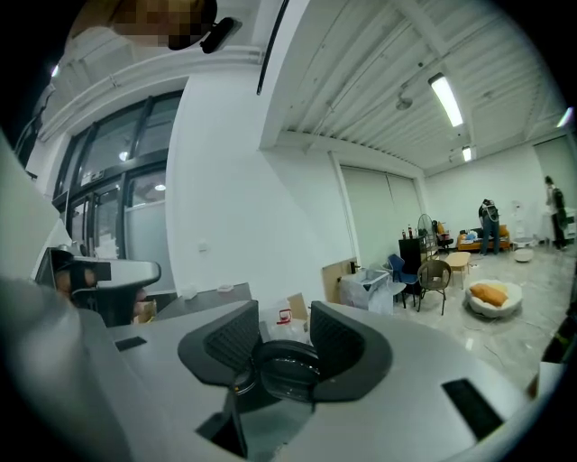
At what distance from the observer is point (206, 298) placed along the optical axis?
0.771 meters

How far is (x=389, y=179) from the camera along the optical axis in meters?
2.562

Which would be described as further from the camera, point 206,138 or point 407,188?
point 407,188

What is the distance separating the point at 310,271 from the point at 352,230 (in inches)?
32.76

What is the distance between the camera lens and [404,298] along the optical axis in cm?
163.5

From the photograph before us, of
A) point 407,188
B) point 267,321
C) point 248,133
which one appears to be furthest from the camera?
point 407,188

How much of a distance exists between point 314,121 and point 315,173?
0.684 metres

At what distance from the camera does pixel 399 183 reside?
2.723m

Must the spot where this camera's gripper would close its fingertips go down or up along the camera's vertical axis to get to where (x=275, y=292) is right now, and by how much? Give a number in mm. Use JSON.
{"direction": "down", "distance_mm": 590}

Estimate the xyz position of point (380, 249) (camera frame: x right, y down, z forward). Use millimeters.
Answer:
(1692, 293, 2153)

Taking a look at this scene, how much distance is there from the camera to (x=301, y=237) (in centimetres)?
155.3

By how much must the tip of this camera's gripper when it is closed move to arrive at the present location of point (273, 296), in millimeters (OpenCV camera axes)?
(-127, 628, 1276)

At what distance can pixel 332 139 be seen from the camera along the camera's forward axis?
1.772 meters

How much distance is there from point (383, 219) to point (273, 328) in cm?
259.5

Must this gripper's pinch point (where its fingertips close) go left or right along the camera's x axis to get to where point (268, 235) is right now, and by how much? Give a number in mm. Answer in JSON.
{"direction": "left", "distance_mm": 183}

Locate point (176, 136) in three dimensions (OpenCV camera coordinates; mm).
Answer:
(-1342, -1182, 1174)

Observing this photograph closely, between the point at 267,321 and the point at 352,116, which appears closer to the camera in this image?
the point at 267,321

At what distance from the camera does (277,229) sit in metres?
1.470

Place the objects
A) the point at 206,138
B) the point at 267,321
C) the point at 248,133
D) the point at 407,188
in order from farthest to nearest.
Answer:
1. the point at 407,188
2. the point at 248,133
3. the point at 206,138
4. the point at 267,321

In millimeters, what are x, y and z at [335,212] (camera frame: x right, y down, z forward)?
(671, -279, 1755)

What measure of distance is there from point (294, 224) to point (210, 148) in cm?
133.6

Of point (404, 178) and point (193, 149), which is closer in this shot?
point (193, 149)

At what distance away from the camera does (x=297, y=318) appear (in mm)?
1400

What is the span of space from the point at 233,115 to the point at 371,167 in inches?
102.32

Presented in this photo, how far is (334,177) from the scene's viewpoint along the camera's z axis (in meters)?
1.822

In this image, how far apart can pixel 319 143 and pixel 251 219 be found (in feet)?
4.771

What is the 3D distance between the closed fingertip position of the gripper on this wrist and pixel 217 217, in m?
1.385
